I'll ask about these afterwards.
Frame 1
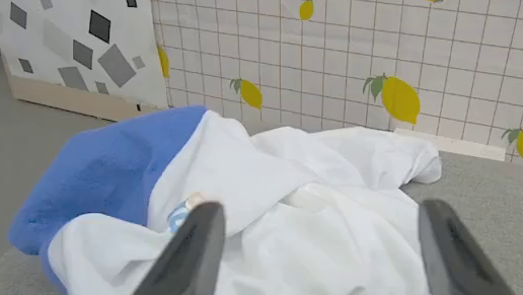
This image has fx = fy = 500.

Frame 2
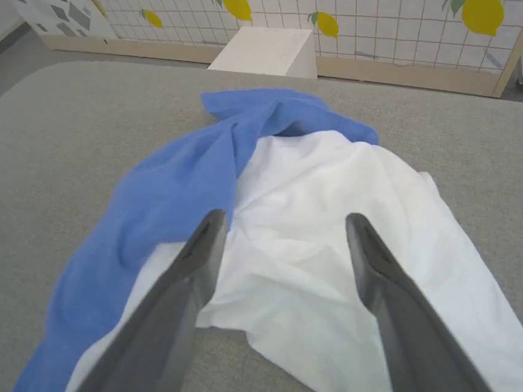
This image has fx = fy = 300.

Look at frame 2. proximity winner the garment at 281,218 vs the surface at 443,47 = The garment at 281,218
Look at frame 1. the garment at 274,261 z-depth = 24.7cm
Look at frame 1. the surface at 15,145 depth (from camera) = 137.4cm
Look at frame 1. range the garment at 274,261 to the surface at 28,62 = 139.6cm
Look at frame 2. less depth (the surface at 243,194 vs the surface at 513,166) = The surface at 243,194
